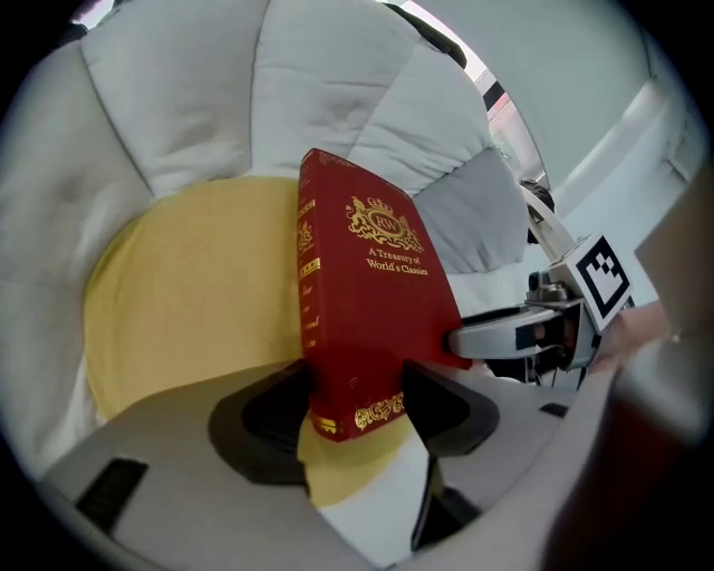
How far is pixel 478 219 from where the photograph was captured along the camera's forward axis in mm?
253

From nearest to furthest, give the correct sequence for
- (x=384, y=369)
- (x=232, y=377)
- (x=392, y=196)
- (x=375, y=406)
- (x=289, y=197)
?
(x=232, y=377) < (x=375, y=406) < (x=384, y=369) < (x=289, y=197) < (x=392, y=196)

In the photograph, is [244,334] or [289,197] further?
[289,197]

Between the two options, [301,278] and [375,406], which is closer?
[375,406]

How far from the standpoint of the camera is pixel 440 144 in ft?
0.691

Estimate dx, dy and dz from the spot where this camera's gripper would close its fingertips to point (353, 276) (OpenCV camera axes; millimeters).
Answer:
(-11, -57, 12)

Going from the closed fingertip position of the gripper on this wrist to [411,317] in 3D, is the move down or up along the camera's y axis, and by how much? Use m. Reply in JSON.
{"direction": "up", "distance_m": 0.022}

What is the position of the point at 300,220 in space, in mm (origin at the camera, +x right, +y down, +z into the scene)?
(-49, -53, 137)

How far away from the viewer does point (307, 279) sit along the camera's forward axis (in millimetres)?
121

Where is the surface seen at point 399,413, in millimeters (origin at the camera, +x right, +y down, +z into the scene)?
(33, 103, 108)

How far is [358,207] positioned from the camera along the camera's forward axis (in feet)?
0.530

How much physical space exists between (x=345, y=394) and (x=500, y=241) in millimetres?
361

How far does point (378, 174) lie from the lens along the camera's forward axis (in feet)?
0.783

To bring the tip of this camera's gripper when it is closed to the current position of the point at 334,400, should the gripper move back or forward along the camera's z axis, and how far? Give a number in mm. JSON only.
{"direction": "back", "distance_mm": 30}

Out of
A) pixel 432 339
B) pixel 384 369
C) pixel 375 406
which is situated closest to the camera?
pixel 375 406

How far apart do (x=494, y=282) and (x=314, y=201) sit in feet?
1.125

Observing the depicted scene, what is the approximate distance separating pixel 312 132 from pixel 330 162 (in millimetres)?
66

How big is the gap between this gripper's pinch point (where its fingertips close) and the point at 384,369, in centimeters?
1.5

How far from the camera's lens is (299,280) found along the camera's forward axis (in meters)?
0.127

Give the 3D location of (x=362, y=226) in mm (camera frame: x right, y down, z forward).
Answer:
(5, -50, 152)

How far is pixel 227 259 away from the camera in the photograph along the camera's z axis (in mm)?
120

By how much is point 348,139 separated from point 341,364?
28.0 centimetres

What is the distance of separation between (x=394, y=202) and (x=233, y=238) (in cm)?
19.3

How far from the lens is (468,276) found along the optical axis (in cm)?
28.8

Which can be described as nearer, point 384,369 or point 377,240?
point 384,369

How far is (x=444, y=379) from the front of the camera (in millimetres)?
58

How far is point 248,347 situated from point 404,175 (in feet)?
0.998
